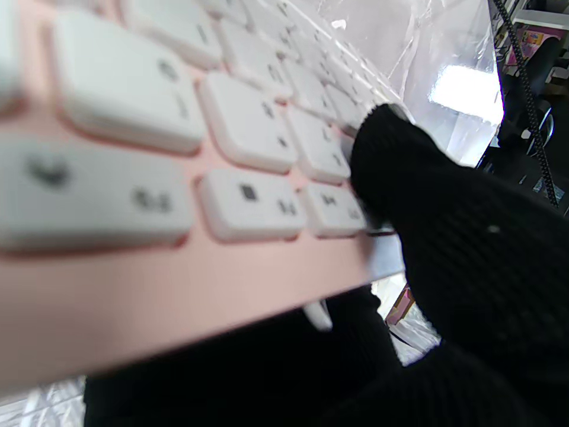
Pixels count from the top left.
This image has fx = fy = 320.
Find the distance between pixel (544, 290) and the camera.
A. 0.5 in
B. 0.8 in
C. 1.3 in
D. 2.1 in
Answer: D
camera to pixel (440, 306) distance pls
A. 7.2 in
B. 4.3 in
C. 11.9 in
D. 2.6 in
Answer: D
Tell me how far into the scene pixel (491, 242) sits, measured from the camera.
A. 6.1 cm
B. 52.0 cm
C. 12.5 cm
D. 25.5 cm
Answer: A
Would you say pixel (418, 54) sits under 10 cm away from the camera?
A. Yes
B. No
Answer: B
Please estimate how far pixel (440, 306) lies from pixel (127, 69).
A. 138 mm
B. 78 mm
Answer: B
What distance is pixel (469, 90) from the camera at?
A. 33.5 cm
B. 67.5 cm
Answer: A
